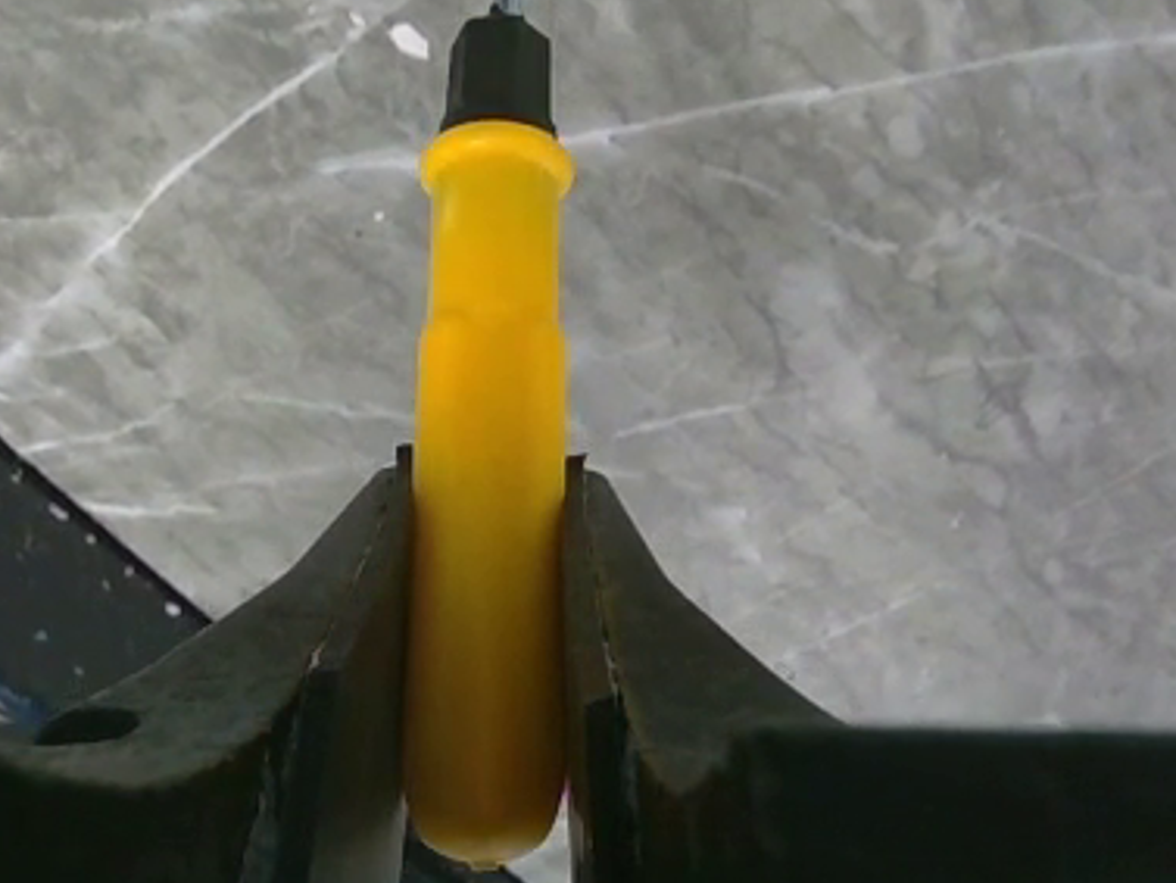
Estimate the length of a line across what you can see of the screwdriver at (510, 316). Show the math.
Real span ≈ 1.5 cm
Opposite edges: (428, 315), (559, 317)
Span in pixels = √((559 − 428)² + (317 − 315)²) = 131 px
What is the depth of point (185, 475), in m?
0.289
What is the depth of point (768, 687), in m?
0.082
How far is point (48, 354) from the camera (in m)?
0.266
